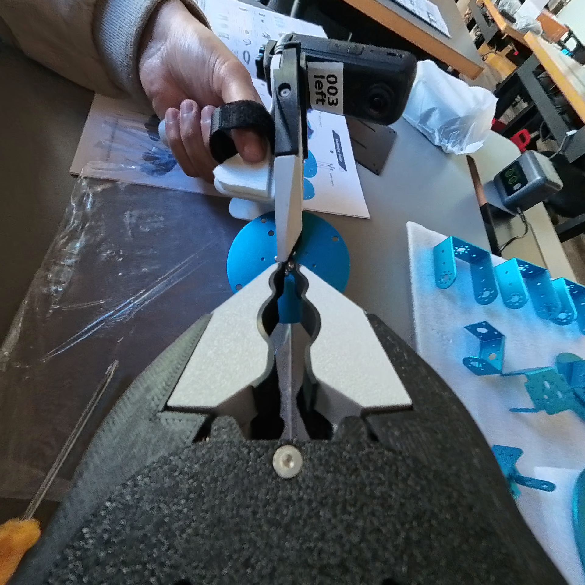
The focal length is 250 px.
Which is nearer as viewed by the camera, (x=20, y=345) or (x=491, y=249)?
(x=20, y=345)

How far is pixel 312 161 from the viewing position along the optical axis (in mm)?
301

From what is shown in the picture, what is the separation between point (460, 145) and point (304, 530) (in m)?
0.531

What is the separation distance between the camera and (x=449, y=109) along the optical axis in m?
0.386

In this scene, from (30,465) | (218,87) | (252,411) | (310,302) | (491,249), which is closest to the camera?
(252,411)

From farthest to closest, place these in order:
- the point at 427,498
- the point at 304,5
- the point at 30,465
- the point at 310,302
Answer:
the point at 304,5 > the point at 30,465 > the point at 310,302 > the point at 427,498

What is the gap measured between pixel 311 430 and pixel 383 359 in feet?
0.414

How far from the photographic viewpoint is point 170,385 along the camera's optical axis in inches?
2.72

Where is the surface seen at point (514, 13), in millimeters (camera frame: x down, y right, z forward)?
(-2074, 1654, 1827)

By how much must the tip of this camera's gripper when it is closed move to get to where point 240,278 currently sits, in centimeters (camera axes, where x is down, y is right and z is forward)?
(0.6, -3.2, 0.4)

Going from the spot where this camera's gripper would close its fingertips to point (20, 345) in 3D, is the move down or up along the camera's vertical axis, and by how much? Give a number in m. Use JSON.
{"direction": "down", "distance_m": 0.046}

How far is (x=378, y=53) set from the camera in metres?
0.180

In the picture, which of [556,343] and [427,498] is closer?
[427,498]

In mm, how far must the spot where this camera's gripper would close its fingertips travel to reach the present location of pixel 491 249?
359

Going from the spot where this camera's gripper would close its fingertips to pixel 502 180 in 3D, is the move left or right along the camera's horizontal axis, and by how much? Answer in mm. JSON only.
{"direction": "right", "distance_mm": 361}

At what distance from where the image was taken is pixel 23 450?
0.419 feet

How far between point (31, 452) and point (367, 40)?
44.53 inches

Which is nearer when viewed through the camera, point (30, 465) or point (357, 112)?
point (30, 465)

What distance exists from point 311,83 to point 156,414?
0.254 m

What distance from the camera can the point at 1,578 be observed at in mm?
102

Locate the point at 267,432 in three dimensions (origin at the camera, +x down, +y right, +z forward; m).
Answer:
(0.094, -0.017, 0.166)

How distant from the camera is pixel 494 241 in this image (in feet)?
1.205

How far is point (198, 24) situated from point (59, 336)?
0.762ft

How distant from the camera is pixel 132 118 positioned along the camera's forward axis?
239 millimetres

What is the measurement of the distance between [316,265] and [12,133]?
0.264 meters

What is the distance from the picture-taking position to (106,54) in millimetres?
202

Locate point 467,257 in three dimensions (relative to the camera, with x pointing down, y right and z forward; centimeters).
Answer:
(-4.3, 21.5, 30.1)
